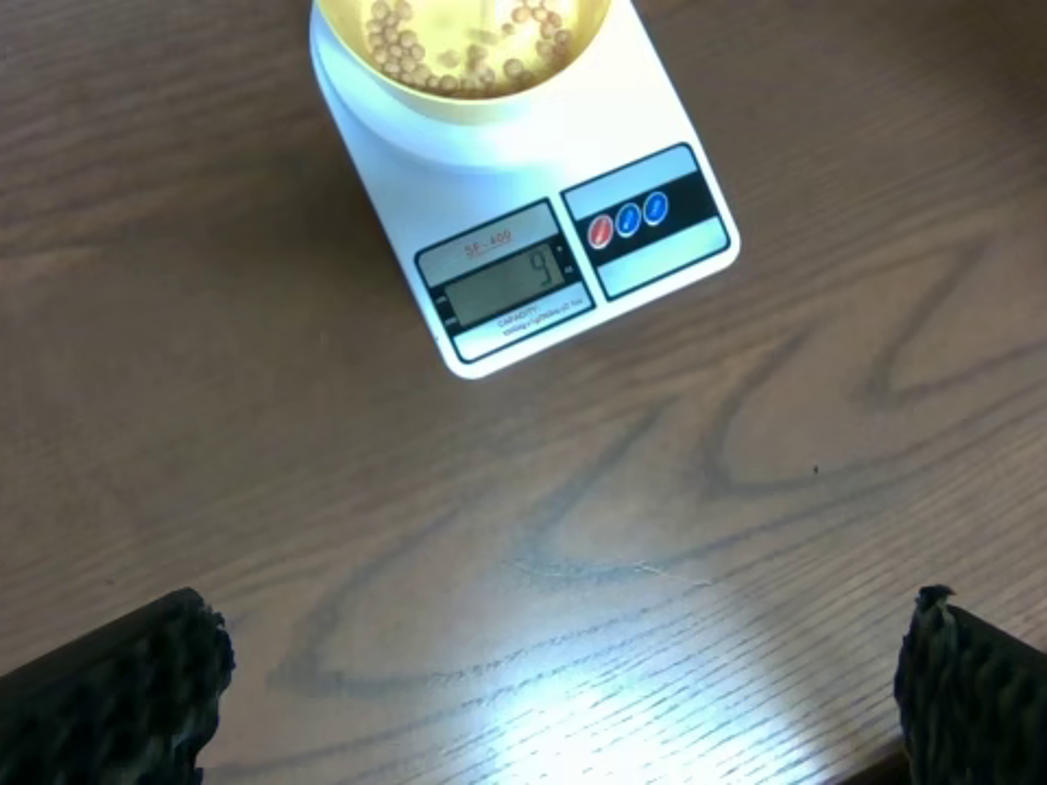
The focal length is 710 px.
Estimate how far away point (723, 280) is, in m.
0.353
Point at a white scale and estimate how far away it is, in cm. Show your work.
Pixel: (552, 210)
Opposite edges: (374, 203), (663, 73)
Size in the image = sqrt((663 - 374)^2 + (203 - 73)^2) = 317 px
Actual size ≈ 14.9 cm
Depth = focal length * actual size / size in the image = 710 * 14.9 / 317 = 33.4 cm
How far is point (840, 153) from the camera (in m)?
0.367
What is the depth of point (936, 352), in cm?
36.0
